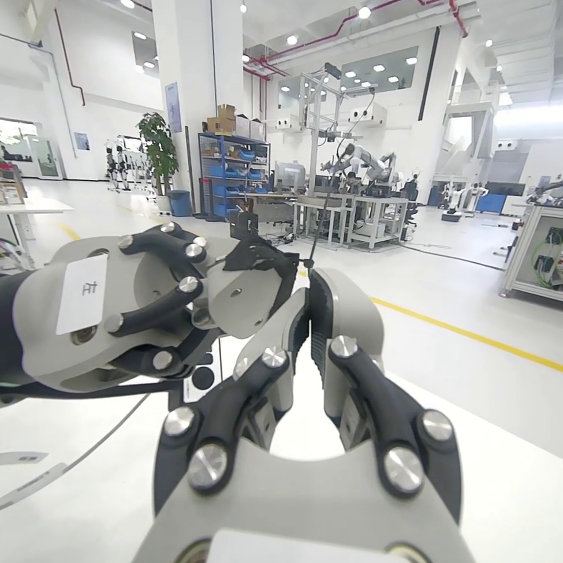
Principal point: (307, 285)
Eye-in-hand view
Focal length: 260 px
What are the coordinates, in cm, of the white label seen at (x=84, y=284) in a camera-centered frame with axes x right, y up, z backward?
-10.5, 0.0, -12.0
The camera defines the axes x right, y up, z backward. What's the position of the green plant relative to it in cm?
-267.7, 272.7, -446.1
